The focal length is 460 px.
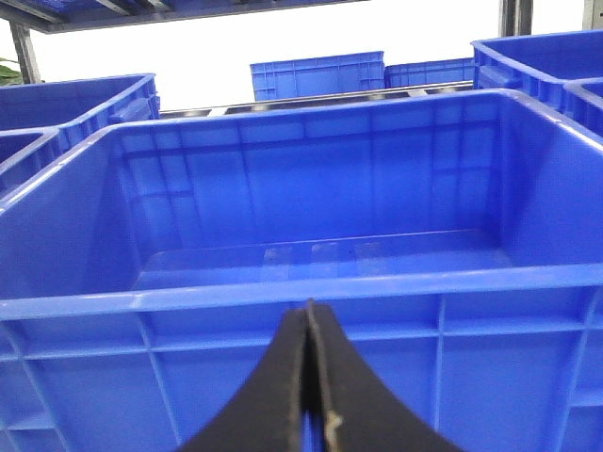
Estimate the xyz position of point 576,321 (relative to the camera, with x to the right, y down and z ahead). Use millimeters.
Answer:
(121, 47, 207)

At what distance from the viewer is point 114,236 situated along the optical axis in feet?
1.55

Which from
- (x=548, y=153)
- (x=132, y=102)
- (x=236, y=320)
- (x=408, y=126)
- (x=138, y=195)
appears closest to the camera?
(x=236, y=320)

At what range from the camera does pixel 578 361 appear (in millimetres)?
215

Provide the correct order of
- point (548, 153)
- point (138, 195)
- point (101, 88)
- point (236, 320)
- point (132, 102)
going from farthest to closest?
point (101, 88) → point (132, 102) → point (138, 195) → point (548, 153) → point (236, 320)

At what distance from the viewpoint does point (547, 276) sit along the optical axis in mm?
196

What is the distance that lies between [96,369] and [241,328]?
0.08m

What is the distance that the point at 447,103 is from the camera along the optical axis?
467mm

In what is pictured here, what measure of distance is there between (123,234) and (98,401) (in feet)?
0.90

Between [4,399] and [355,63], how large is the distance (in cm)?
133.2

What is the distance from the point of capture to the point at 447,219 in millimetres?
525

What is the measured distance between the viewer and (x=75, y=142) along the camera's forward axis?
0.52 meters

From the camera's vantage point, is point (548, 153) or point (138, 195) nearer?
point (548, 153)

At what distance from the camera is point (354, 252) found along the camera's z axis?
513 mm

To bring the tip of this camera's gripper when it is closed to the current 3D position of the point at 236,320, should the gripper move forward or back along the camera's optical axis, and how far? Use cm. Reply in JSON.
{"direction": "forward", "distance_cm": 10.0}

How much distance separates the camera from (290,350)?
0.09 metres

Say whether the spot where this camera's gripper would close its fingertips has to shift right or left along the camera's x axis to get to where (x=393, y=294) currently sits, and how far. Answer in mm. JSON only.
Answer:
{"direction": "right", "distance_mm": 37}

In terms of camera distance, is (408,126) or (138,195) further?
(138,195)

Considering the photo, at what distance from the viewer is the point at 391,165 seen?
1.632 feet

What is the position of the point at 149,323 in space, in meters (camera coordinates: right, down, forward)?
(-0.073, 0.050, 0.218)

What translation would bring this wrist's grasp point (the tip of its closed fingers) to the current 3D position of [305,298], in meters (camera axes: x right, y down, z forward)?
(0.000, 0.004, 0.087)

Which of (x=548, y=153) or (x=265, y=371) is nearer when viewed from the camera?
(x=265, y=371)

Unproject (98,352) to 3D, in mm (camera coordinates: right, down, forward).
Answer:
(-99, 66, 224)

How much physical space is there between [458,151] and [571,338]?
306mm

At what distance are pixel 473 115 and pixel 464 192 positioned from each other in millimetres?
85

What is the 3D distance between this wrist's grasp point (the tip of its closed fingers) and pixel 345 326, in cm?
10.2

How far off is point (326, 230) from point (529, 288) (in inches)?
13.73
